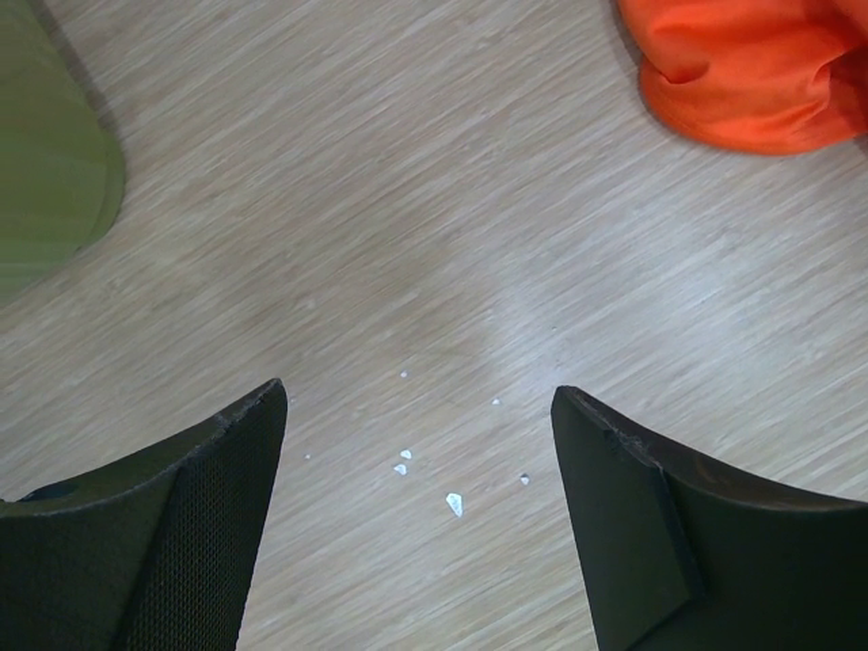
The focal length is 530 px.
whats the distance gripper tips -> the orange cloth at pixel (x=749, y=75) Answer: About 252 millimeters straight-line.
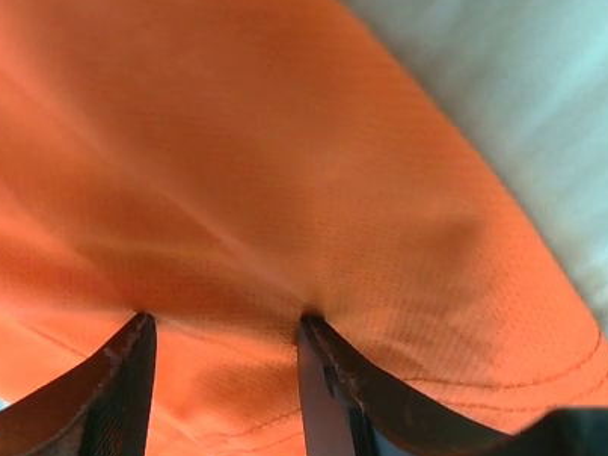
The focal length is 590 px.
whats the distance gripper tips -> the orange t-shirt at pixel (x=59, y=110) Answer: About 66 millimeters straight-line.
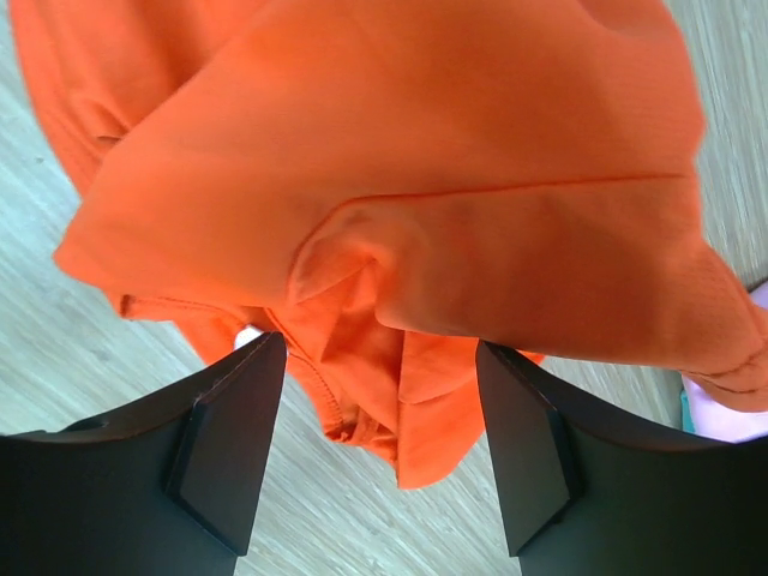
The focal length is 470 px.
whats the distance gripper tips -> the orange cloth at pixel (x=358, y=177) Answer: About 52 millimeters straight-line.
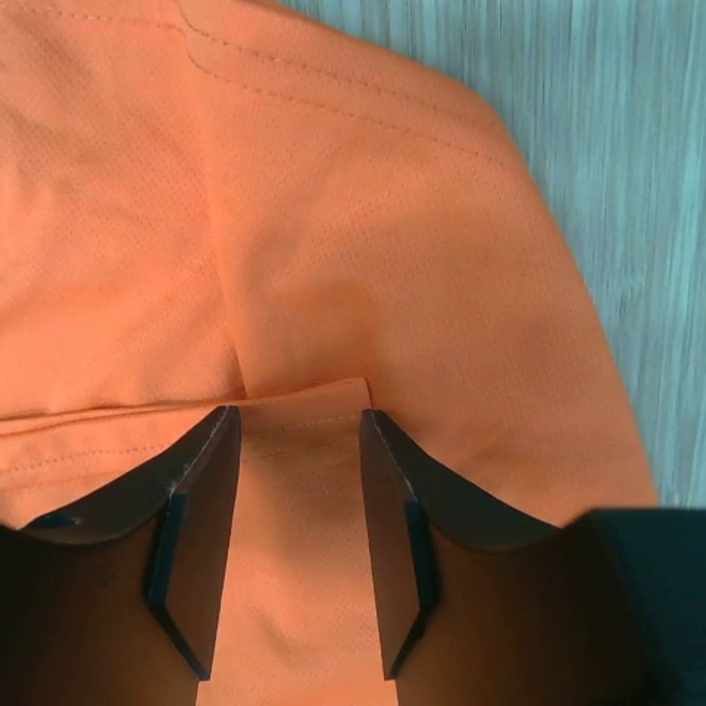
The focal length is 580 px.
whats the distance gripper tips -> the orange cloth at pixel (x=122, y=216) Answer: About 72 millimeters straight-line.
